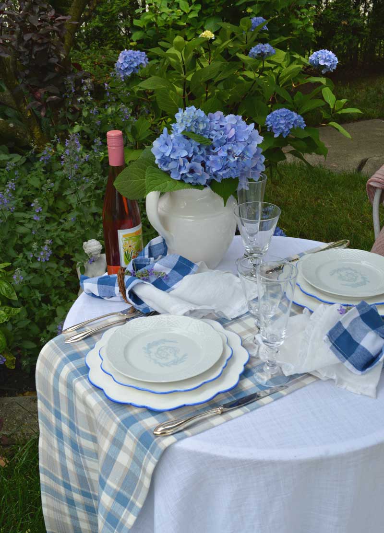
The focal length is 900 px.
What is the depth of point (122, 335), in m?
1.57
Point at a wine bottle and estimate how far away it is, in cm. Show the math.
Position in the image: (119, 213)
Opposite edges: (113, 130), (116, 272)
Size in the image = √((116 - 113)² + (272 - 130)²) = 142 px
True size ≈ 30.4 cm
Depth = focal length × true size / size in the image = 900 × 30.4 / 142 = 192.7 cm
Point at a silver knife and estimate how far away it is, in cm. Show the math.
Position in the image: (211, 412)
Opposite edges: (153, 433), (285, 386)
Size in the image = √((285 - 153)² + (433 - 386)²) = 140 px
True size ≈ 22.2 cm
Depth = focal length × true size / size in the image = 900 × 22.2 / 140 = 142.7 cm
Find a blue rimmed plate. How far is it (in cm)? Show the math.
Position in the image: (174, 397)
Opposite edges: (93, 384), (243, 370)
Size in the image = √((243 - 93)² + (384 - 370)²) = 151 px
True size ≈ 24.7 cm
Depth = focal length × true size / size in the image = 900 × 24.7 / 151 = 147.2 cm
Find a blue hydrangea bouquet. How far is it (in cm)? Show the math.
Position in the image: (197, 156)
Opposite edges: (116, 180), (262, 139)
Size in the image = √((262 - 116)² + (180 - 139)²) = 152 px
True size ≈ 28.9 cm
Depth = focal length × true size / size in the image = 900 × 28.9 / 152 = 171.1 cm
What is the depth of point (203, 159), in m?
1.70
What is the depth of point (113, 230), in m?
1.92
